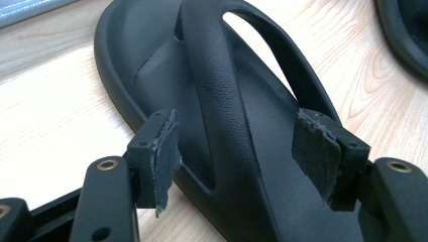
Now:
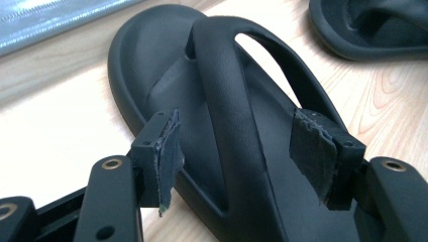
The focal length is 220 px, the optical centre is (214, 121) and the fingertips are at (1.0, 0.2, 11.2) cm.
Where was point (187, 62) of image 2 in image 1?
[176, 42]
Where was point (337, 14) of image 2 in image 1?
out of view
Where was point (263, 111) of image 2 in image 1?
[253, 93]
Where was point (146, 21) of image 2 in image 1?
[134, 1]
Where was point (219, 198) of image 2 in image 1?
[206, 177]
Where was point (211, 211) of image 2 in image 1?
[200, 190]
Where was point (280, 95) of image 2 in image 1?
[270, 77]
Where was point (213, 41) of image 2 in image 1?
[202, 23]
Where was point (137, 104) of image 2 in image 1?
[125, 84]
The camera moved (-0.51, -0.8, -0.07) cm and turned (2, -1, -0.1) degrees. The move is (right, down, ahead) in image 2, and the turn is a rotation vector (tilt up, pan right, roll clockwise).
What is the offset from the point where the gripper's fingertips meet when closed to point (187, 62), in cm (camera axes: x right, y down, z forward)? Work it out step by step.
Match in image 1: (176, 42)
Lens distortion: small
Without the rotation = (176, 42) rotated by (-2, 1, 0.1) degrees = (180, 51)
Shift in y = 51 − 62 = -11 px
Pixels from centre = 51 − 121 = -70 px
Depth = (focal length × move down − pixels from centre × move ahead) ÷ shift = (220 × (-0.8) − (-70) × (-0.07)) ÷ (-11) = (-176 − 4.9) ÷ (-11) = -180.9 ÷ (-11) = 16.4 cm
Right of the camera = (x − centre x) × depth ÷ focal length = (187 − 214) × 16.4 ÷ 220 = -2.0 cm
Down from the camera = (y − centre y) × depth ÷ focal length = (62 − 121) × 16.4 ÷ 220 = -4.4 cm
From the fingertips = (right, down, depth) − fingertips = (-2.0, -4.4, 16.4) − (1.0, 0.2, 11.2) = (-3.0, -4.6, 5.2) cm
Between the fingers? no
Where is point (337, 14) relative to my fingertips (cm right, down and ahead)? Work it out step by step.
Match in image 1: out of view, so can't triangulate
Estimated depth ≈ 25.6 cm
Right of the camera ≈ 14.5 cm
Down from the camera ≈ -12.6 cm
From the fingertips = (right, down, depth) − fingertips = (14.5, -12.6, 25.6) − (1.0, 0.2, 11.2) = (13.5, -12.8, 14.4) cm
Between the fingers? no
